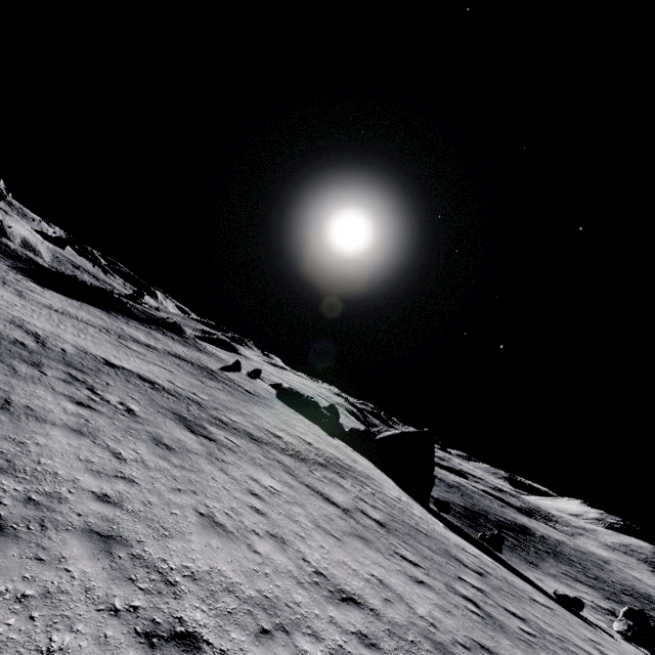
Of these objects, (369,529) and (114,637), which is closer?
(114,637)

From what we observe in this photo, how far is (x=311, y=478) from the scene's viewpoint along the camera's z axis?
1494 cm

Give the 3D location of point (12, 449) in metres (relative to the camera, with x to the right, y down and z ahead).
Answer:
(-6.31, 2.45, 6.56)

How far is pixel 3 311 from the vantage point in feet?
53.7

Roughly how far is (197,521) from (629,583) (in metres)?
81.6

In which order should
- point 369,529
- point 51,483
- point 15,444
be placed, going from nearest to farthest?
point 51,483 < point 15,444 < point 369,529

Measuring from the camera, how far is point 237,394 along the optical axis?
27.2m

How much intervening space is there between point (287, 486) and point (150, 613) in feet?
26.5

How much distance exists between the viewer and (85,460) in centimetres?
749

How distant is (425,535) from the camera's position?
1503 cm

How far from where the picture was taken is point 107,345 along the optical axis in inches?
833

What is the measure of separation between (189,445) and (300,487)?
4.62m

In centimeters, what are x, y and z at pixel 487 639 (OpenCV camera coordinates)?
(424, 826, 868)

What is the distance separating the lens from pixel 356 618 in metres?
6.84

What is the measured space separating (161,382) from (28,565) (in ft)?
50.0

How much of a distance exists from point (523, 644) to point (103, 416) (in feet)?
46.4

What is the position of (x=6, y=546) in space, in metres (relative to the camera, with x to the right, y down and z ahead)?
(-4.45, 3.03, 4.54)

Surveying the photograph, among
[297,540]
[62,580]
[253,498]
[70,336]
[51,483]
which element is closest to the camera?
[62,580]

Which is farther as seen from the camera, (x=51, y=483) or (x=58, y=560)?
(x=51, y=483)

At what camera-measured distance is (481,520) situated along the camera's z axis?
5538 centimetres

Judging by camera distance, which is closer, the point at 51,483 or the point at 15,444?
the point at 51,483

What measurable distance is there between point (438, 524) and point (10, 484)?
2115 centimetres

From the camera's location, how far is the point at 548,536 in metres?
64.0
